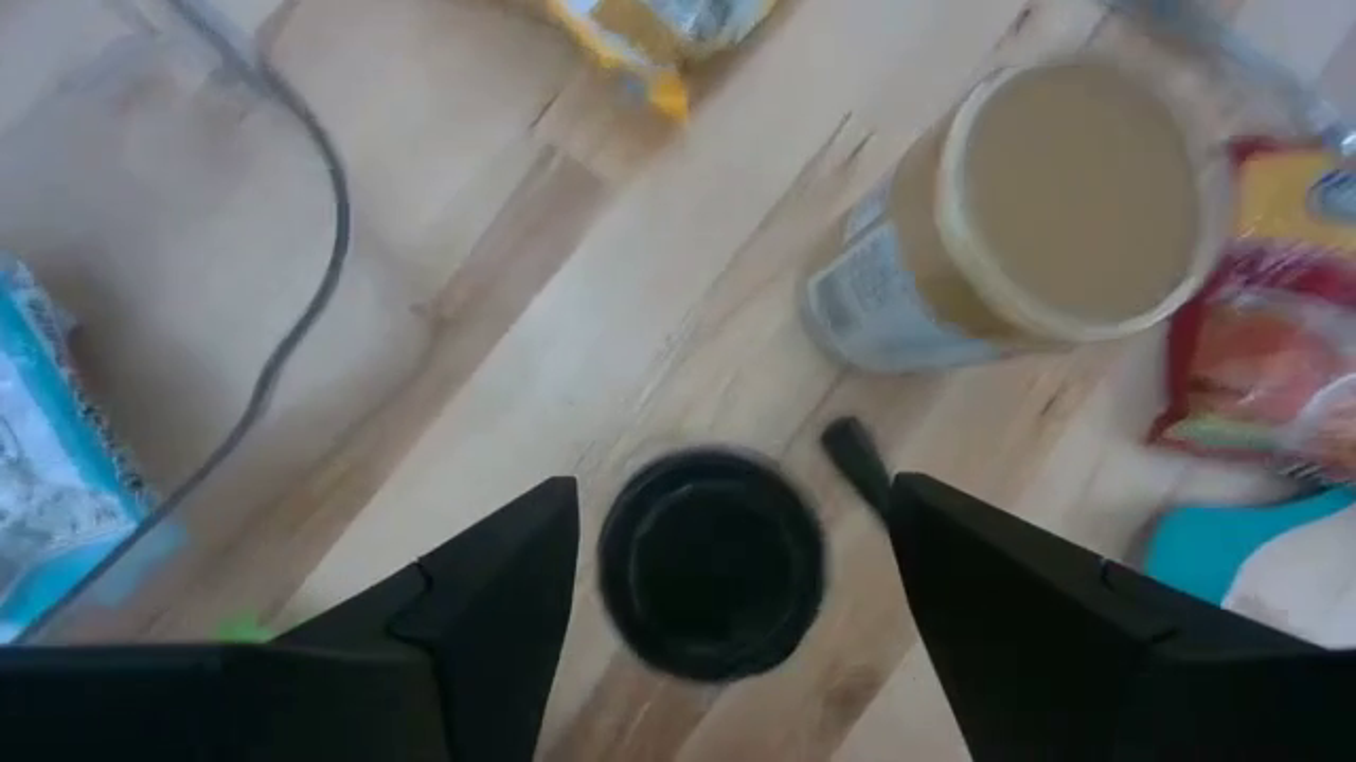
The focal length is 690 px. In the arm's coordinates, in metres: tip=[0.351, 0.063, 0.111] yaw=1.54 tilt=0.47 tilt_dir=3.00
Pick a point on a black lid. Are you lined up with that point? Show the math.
Black lid: pixel (710, 561)
Where the gripper would land: (731, 501)
Error right in the picture: about -0.004 m
Error up in the picture: about -0.011 m
Picture right, in the arm's axes = (cos(yaw), sin(yaw)) = (cos(1.54), sin(1.54)) = (0.031, 1.000)
Picture up, in the arm's axes = (-sin(yaw), cos(yaw)) = (-1.000, 0.031)
Move = error right * picture right + error up * picture up = -0.004 * (0.031, 1.000) + (-0.011) * (-1.000, 0.031) = (0.011, -0.004) m
Goal = tip + move = (0.351, 0.063) + (0.011, -0.004) = (0.362, 0.059) m
Length of the move = sqrt(0.011^2 + (-0.004)^2) = 0.012 m
Lined up (within 0.02 m)? 0.012 < 0.02, so yes
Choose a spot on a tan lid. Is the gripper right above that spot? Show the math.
Tan lid: pixel (1060, 202)
Where the gripper would land: (731, 501)
Error right in the picture: about 0.064 m
Error up in the picture: about 0.057 m
Picture right, in the arm's axes = (cos(yaw), sin(yaw)) = (cos(1.54), sin(1.54)) = (0.031, 1.000)
Picture up, in the arm's axes = (-sin(yaw), cos(yaw)) = (-1.000, 0.031)
Move = error right * picture right + error up * picture up = 0.064 * (0.031, 1.000) + 0.057 * (-1.000, 0.031) = (-0.055, 0.066) m
Goal = tip + move = (0.351, 0.063) + (-0.055, 0.066) = (0.296, 0.129) m
Length of the move = sqrt((-0.055)^2 + 0.066^2) = 0.086 m
Lined up (within 0.02 m)? 0.086 >= 0.02, so no
